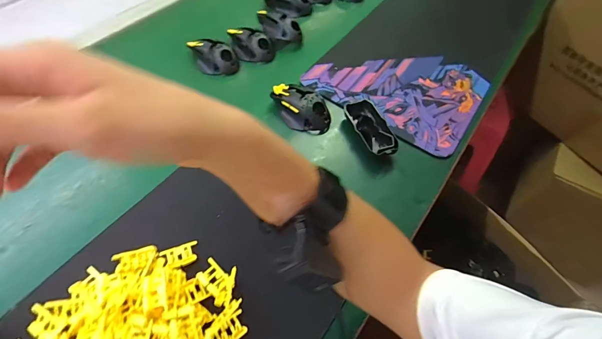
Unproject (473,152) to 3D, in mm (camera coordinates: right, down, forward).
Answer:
(555, -54, 1059)

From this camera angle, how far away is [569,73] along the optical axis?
0.943m

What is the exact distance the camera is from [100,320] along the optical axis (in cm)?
34.4

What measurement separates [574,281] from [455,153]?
1.654 m

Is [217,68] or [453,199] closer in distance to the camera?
[217,68]

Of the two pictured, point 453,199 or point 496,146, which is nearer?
point 453,199

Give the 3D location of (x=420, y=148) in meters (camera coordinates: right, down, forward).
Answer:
(0.197, -0.034, 0.545)

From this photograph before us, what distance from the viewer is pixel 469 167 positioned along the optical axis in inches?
42.80

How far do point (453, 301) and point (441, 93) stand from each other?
0.450 m

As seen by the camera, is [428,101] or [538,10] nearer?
[428,101]

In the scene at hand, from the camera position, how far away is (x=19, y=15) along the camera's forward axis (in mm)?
776

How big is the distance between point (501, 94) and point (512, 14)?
10.84 inches

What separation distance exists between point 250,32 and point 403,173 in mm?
409

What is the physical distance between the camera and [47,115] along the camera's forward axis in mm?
144

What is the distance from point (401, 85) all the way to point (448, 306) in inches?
17.92

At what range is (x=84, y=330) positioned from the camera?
33.6 cm

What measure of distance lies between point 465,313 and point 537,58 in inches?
41.16

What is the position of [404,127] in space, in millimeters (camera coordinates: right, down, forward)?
(177, -71, 564)

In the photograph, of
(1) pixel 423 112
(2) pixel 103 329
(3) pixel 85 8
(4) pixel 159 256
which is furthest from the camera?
(3) pixel 85 8

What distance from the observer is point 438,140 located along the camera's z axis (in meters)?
0.555

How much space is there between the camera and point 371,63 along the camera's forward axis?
65.0 cm

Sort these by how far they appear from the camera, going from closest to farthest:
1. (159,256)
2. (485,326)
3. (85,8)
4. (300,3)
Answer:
(485,326)
(159,256)
(300,3)
(85,8)

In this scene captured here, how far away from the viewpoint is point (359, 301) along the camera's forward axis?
0.311 meters
